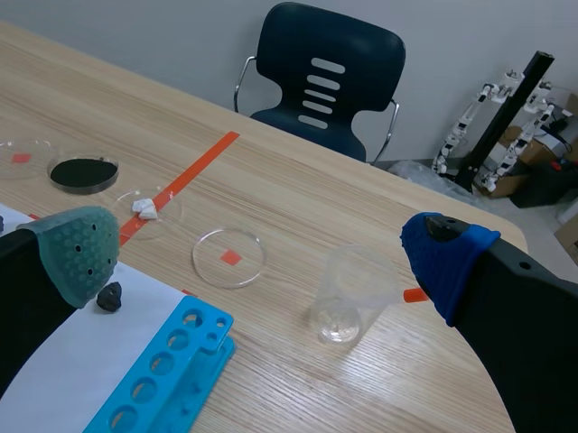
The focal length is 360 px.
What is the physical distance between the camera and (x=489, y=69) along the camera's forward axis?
1572 millimetres

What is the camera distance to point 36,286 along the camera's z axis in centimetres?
8.0

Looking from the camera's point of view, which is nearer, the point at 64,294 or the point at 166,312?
the point at 64,294

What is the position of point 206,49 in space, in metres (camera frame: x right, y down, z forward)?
(-0.299, -0.561, 1.188)

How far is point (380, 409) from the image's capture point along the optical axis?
0.35 meters

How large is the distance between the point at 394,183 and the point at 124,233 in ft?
1.44

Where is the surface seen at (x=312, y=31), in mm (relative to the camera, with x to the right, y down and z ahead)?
(52, -549, 1050)

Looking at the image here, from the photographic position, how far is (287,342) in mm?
382

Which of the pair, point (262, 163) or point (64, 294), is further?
point (262, 163)

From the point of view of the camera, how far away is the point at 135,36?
3.672 feet

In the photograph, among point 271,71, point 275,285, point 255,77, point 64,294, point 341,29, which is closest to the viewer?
point 64,294

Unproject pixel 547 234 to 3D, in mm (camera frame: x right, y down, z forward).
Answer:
(1353, 105, 1866)

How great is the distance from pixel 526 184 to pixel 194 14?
6.144 ft

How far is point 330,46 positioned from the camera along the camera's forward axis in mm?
1065

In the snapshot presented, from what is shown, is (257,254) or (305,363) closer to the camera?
(305,363)

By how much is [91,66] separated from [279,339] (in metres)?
0.66

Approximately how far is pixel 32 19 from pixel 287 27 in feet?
2.49

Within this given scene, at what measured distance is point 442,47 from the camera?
1463mm

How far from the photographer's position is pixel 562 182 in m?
1.91

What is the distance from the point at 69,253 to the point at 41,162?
506 mm

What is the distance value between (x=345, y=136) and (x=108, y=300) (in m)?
1.04

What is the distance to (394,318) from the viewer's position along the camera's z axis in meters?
0.43

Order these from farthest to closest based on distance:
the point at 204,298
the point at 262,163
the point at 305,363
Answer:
the point at 262,163, the point at 204,298, the point at 305,363
